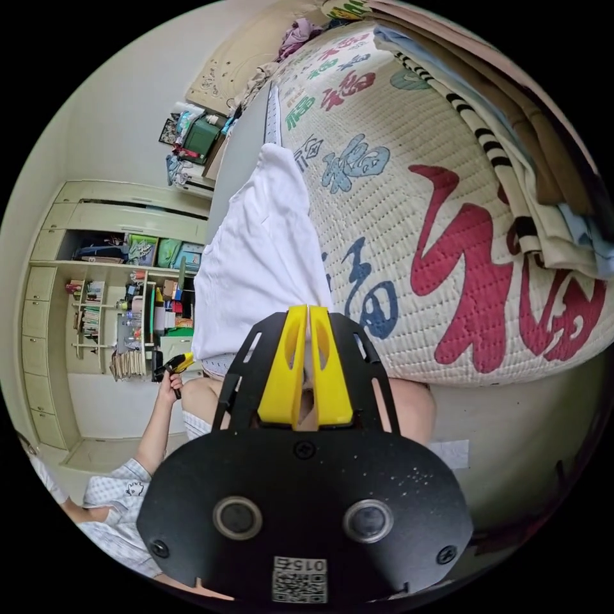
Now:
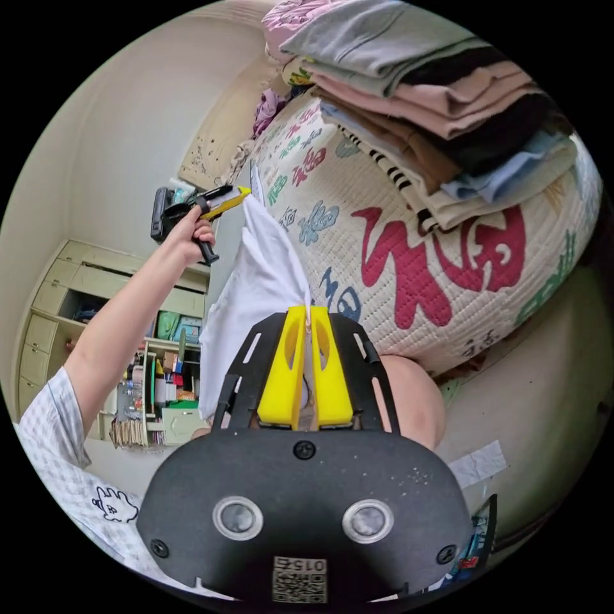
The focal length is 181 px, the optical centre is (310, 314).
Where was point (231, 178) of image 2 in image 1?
[247, 99]
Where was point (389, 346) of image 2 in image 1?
[414, 372]
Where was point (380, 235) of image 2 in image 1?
[452, 218]
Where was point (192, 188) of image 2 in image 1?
[200, 110]
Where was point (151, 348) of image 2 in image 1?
[151, 277]
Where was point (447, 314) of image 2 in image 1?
[495, 364]
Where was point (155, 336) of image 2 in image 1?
[155, 264]
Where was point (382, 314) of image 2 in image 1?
[422, 338]
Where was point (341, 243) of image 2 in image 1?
[387, 207]
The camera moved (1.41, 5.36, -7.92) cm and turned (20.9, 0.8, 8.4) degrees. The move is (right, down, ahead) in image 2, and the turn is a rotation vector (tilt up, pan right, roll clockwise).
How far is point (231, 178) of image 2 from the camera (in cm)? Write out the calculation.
In image 1: (247, 99)
Lens distortion: too large to triangulate
Depth ≈ 140.6 cm
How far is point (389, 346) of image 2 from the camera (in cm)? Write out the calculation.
In image 1: (414, 372)
Lens distortion: too large to triangulate
Depth ≈ 20.6 cm
